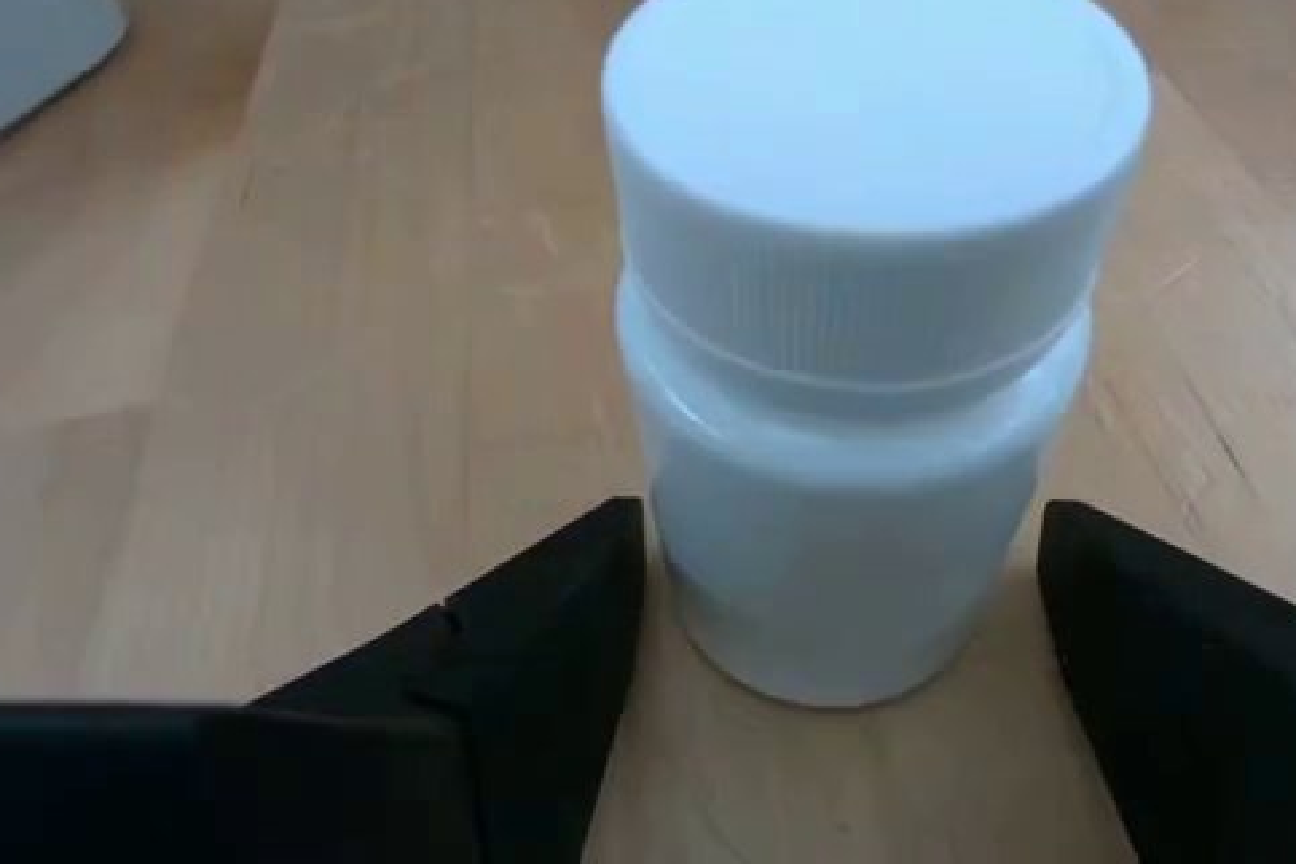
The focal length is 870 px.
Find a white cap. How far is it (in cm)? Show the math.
Location: (876, 95)
Edges: (613, 162), (1133, 162)
Apparent span = 1133 - 613 = 520 px
Physical span ≈ 3.2 cm
Distance from the camera = focal length * physical span / apparent span = 870 * 3.2 / 520 = 5.4 cm
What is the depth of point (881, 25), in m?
0.061
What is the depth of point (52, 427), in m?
0.127
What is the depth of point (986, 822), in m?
0.091
